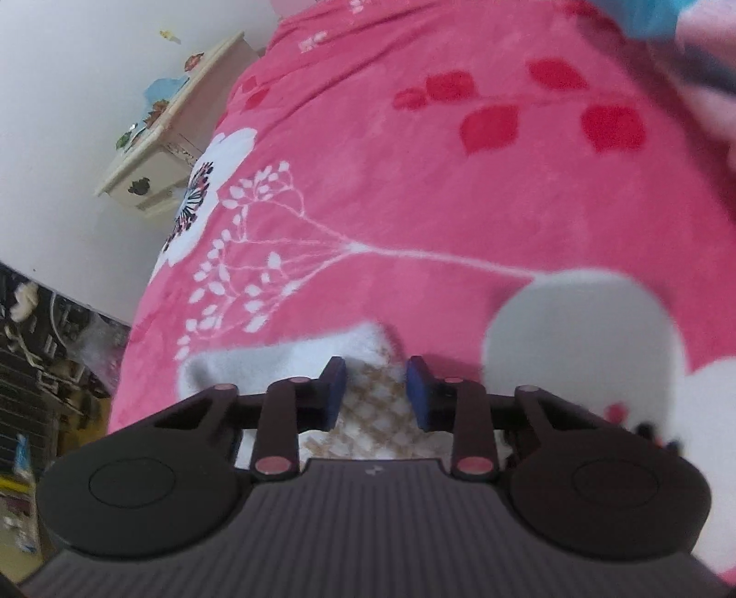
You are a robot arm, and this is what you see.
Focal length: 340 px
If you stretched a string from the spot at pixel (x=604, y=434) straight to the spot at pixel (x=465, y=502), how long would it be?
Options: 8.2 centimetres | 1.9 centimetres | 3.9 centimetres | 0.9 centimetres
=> 3.9 centimetres
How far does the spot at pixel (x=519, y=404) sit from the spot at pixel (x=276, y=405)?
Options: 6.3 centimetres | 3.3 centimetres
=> 6.3 centimetres
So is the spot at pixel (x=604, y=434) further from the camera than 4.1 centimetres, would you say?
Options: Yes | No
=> Yes
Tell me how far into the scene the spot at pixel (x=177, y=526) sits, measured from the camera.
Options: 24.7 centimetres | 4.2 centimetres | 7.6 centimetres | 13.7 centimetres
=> 4.2 centimetres
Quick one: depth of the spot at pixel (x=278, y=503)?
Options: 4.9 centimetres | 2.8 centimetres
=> 4.9 centimetres
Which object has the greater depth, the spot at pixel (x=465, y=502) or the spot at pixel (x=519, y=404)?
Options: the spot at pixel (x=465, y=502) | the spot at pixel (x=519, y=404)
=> the spot at pixel (x=519, y=404)
